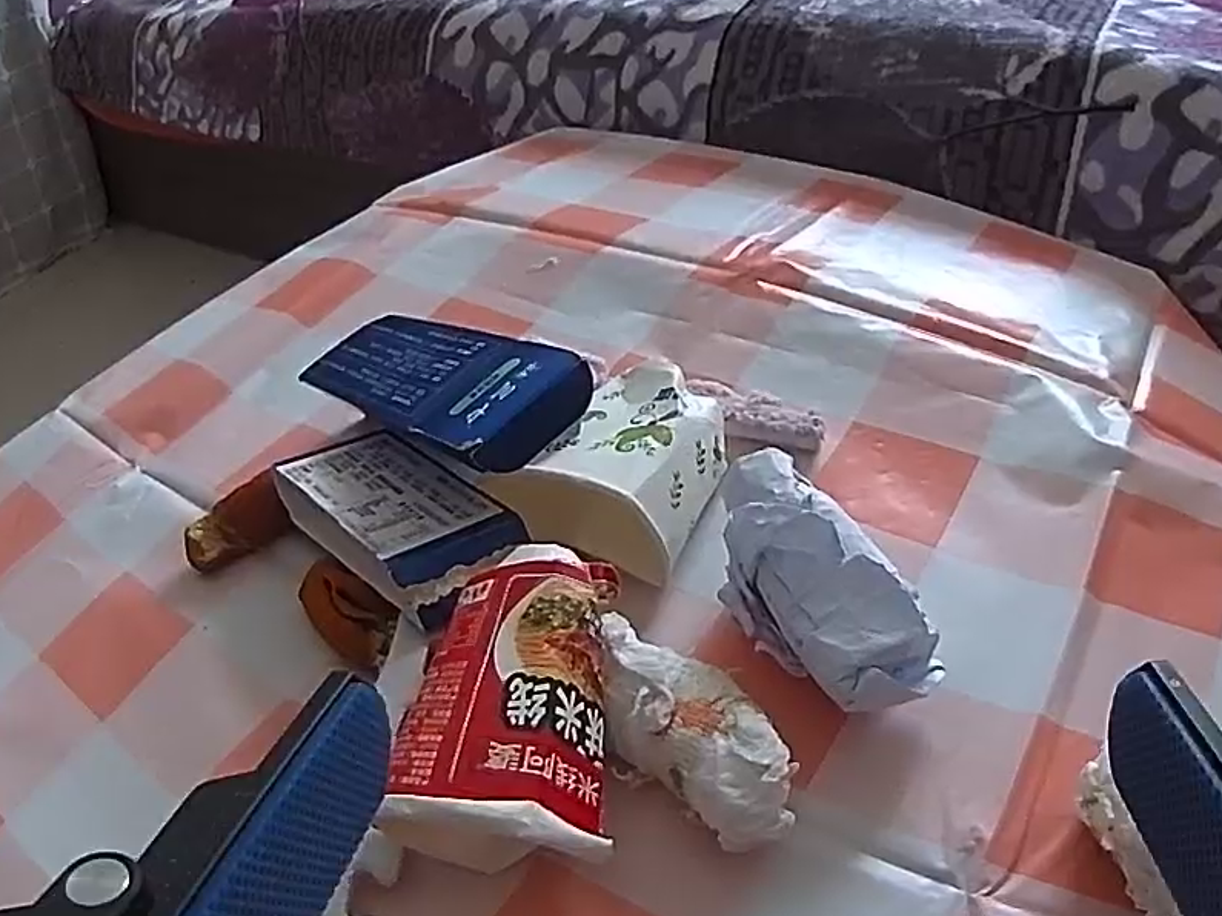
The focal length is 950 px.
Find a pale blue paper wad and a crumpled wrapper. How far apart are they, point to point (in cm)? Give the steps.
Pale blue paper wad: pixel (824, 601), depth ≈ 27.3 cm
Crumpled wrapper: pixel (701, 747), depth ≈ 24.7 cm
Offset in the image plane ≈ 5.0 cm
Depth offset = 27.3 − 24.7 = 2.6 cm
Straight-line distance = √(offset in the image plane² + depth offset²) = √(5.0² + 2.6²) = 5.6 cm
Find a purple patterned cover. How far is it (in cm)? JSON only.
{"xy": [924, 56], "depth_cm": 59.2}
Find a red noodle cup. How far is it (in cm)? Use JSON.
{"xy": [509, 716], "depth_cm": 23.7}
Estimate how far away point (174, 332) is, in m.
0.468
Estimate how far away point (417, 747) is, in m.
0.232
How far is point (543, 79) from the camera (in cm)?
71.7
